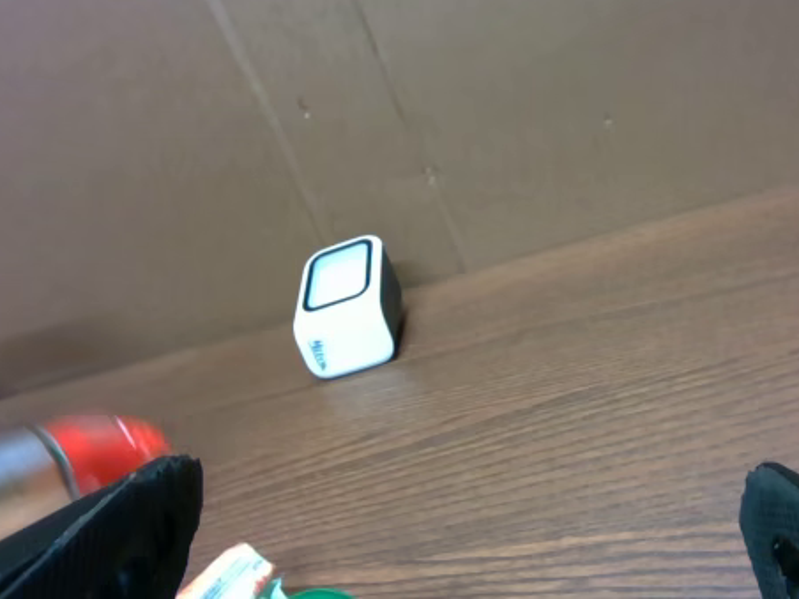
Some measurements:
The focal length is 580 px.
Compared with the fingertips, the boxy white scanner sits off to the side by 0.114 m left.
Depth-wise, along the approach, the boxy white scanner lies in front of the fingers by 0.388 m.
